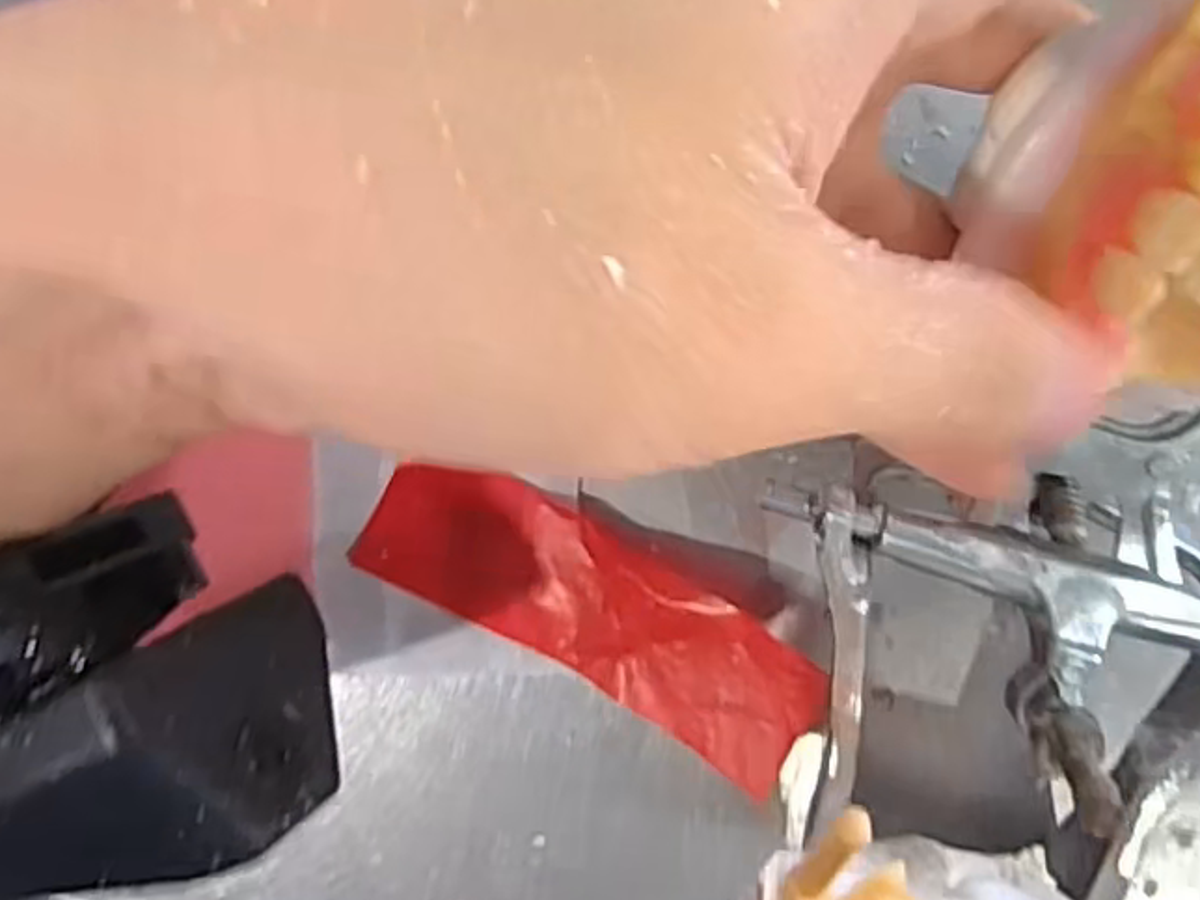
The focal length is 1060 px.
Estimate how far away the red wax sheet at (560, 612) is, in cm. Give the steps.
Edge pixels: (388, 480), (816, 729)
Real span ≈ 8.6 cm
Span in pixels = √((816 − 388)² + (729 − 480)²) = 495 px
Distance from the camera = focal length × real span / span in pixels = 1060 × 8.6 / 495 = 18.4 cm
